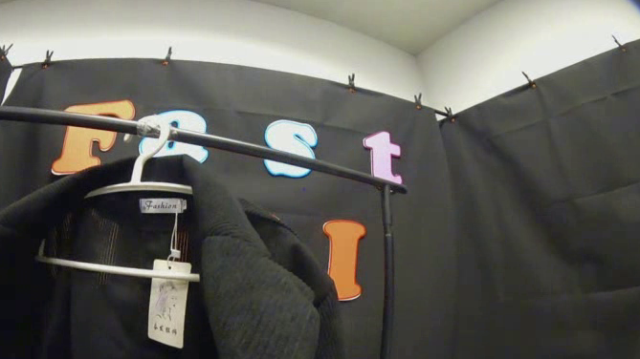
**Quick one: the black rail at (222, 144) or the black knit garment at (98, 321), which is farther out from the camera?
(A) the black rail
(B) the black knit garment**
(A) the black rail

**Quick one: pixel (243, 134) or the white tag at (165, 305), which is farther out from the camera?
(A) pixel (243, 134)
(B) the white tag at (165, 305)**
(A) pixel (243, 134)

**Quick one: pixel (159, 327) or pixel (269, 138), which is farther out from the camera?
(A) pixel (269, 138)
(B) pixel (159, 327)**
(A) pixel (269, 138)

